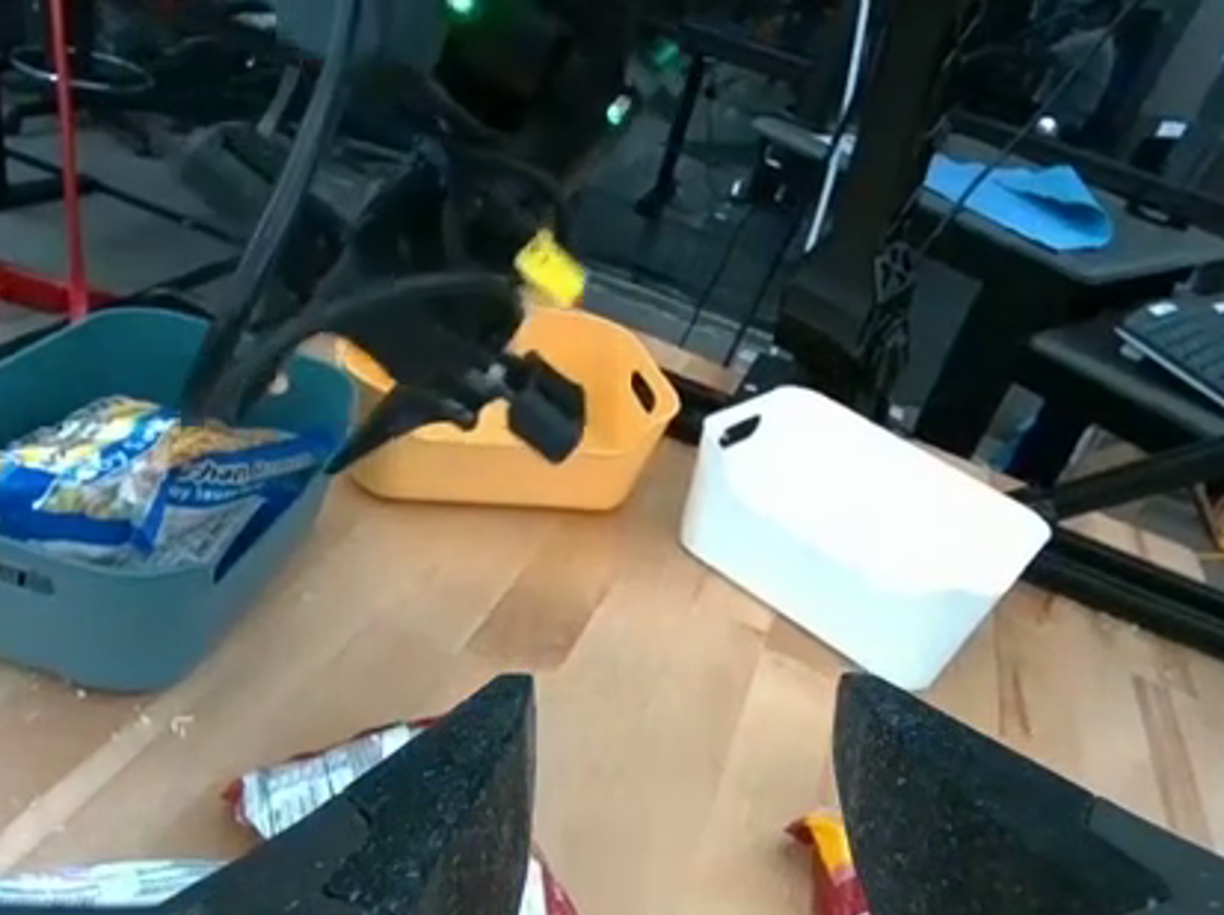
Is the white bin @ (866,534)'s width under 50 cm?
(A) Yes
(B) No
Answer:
A
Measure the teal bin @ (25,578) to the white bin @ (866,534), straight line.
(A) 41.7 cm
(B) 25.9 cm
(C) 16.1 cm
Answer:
A
